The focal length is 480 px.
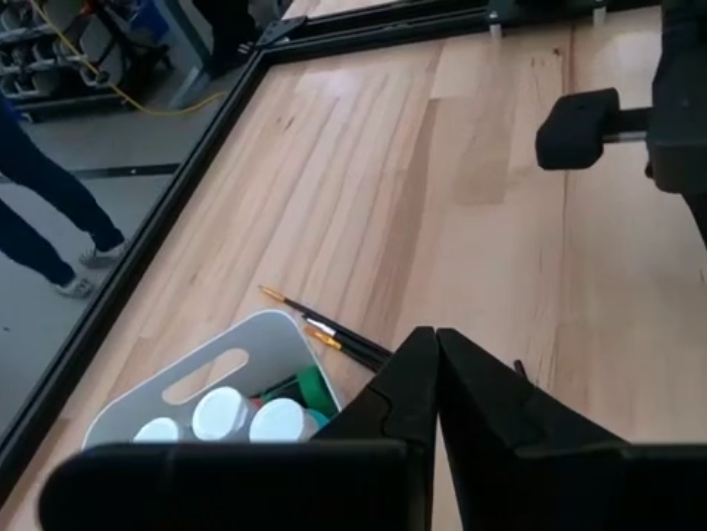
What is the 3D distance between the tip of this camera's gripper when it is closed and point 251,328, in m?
0.201

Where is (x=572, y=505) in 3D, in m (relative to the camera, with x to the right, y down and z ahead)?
(0.019, 0.021, 0.040)

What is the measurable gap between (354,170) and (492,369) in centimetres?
40.6

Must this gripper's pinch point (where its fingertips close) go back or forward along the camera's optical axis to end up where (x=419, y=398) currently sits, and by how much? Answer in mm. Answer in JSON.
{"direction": "back", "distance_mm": 38}

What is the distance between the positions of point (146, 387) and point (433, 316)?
0.189 meters

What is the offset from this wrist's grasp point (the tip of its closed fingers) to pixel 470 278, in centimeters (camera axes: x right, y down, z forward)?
(6.8, -1.1, 24.0)

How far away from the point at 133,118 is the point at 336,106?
2.597m

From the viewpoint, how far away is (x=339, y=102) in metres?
0.552

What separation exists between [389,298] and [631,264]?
6.76 inches

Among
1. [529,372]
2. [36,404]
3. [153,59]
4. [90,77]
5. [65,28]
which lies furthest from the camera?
[153,59]

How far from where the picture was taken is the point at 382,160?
0.464 metres

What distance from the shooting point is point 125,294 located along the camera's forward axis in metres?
0.471

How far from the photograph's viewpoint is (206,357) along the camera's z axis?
0.294 m

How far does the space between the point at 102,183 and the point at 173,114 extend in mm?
529

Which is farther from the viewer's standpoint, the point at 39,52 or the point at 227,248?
the point at 39,52

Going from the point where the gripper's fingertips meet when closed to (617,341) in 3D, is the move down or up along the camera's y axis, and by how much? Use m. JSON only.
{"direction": "down", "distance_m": 0.027}

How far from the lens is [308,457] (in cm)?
3.5

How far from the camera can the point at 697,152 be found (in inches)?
7.02

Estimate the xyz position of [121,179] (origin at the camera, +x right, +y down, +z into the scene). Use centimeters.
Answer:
(-112.1, -41.8, 241.5)

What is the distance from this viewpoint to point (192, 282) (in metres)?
0.454

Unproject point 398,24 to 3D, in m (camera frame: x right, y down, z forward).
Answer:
(0.056, -0.295, 0.582)

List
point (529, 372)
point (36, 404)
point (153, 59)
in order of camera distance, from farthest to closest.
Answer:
1. point (153, 59)
2. point (36, 404)
3. point (529, 372)

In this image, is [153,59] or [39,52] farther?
[153,59]

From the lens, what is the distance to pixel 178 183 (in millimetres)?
531

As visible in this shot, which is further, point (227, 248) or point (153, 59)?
point (153, 59)

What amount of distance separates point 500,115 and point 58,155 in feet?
9.809

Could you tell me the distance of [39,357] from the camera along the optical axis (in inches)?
71.66
